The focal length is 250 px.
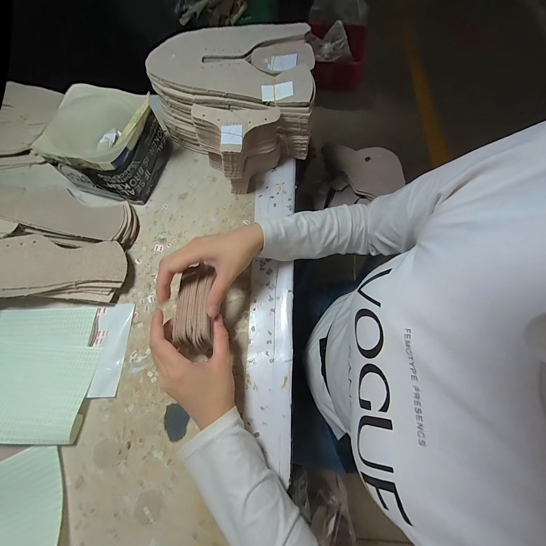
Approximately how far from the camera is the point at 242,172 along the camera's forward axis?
1.214 ft

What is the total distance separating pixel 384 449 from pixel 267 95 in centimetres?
43.4

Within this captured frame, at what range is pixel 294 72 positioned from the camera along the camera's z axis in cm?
35.1

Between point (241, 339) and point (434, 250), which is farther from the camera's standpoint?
point (241, 339)

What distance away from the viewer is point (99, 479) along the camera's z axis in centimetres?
29.9

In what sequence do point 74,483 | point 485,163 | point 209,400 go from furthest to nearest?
point 74,483 > point 209,400 > point 485,163

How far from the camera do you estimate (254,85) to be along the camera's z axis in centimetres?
35.9

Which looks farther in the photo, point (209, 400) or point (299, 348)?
point (299, 348)

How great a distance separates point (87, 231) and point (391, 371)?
44.0cm

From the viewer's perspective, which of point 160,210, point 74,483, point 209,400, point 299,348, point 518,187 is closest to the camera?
point 518,187

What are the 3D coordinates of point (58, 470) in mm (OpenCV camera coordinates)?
(-257, 237, 300)

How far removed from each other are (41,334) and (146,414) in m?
0.194

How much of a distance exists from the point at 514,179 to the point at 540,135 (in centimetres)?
3.2

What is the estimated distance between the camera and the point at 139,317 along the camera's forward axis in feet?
1.197

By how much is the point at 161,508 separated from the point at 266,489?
0.138 metres

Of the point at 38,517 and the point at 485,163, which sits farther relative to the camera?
the point at 38,517

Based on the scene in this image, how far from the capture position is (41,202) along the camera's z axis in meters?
0.370

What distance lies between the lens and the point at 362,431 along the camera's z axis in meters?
0.219

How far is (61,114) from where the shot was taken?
37.6cm

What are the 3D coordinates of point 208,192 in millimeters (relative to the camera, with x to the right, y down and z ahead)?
(-115, -142, 434)

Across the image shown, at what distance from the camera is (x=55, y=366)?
333 mm

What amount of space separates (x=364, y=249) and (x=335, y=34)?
187.1 centimetres

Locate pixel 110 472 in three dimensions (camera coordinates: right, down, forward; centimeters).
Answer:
(-19.6, 24.0, 30.1)
